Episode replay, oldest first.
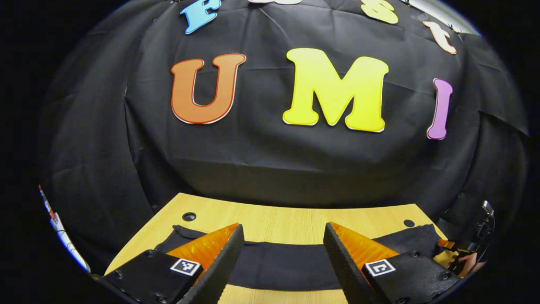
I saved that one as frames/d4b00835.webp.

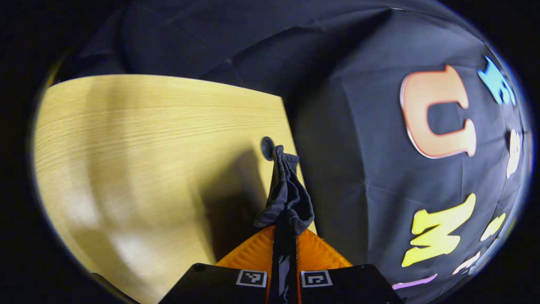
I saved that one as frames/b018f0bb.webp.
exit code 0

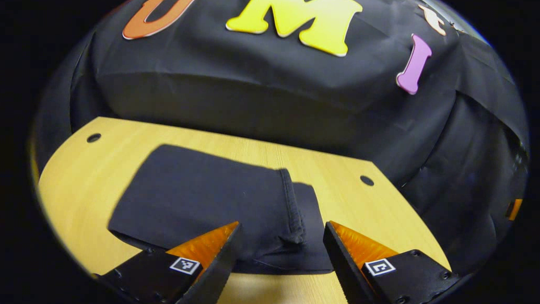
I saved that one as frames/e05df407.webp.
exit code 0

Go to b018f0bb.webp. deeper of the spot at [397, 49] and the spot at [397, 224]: the spot at [397, 224]
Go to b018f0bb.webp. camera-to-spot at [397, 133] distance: 0.362 m
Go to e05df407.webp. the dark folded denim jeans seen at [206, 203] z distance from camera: 0.252 m
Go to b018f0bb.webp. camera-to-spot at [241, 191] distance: 0.257 m
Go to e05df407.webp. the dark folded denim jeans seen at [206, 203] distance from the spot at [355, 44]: 0.624 m
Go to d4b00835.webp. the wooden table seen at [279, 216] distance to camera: 0.578 m
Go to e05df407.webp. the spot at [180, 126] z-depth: 0.467 m
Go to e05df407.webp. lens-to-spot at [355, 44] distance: 0.377 m
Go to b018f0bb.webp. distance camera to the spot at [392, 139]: 0.371 m
